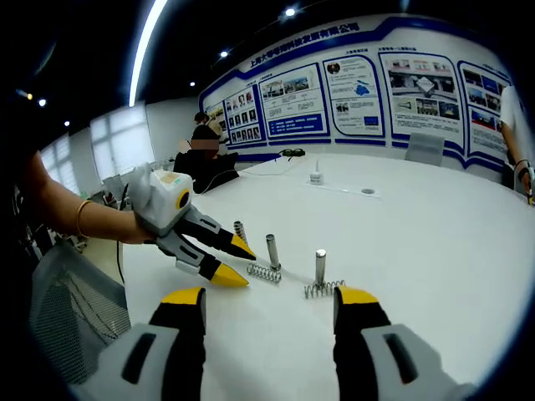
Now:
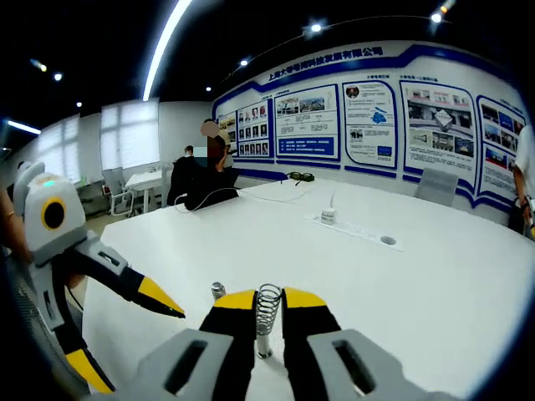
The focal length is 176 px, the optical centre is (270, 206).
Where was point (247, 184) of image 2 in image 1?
[244, 167]
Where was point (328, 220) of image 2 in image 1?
[316, 181]
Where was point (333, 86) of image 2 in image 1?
[314, 65]
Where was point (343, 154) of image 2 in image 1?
[332, 128]
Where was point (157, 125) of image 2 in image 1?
[147, 127]
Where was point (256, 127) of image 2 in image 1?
[244, 113]
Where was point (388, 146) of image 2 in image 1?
[374, 116]
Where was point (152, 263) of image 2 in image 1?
hidden
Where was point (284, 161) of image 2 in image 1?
[276, 142]
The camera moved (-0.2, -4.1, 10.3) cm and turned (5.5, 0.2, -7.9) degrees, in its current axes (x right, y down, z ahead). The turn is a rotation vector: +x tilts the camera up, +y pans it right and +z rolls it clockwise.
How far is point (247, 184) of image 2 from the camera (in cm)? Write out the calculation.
Match in image 1: (244, 167)
Lens distortion: small
Corrected for the turn = (244, 167) rotated by (-5.5, -0.2, 7.9) degrees = (248, 181)
Parallax in y = 181 - 184 = -3 px, too small to triangulate
Depth ~ 387.2 cm
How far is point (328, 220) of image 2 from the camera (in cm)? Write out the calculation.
Match in image 1: (316, 181)
Lens distortion: small
Corrected for the turn = (316, 181) rotated by (-5.5, -0.2, 7.9) degrees = (317, 204)
Parallax in y = 204 - 220 = -16 px
Pixels from centre = 204 - 206 = -2 px
Depth = (focal length * move down - pixels from centre * move ahead) / parallax = (176 * (-4.1) - (-2) * 10.3) / (-16) = (-721.6 - (-20.6)) / (-16) = -701 / (-16) = 43.8 cm
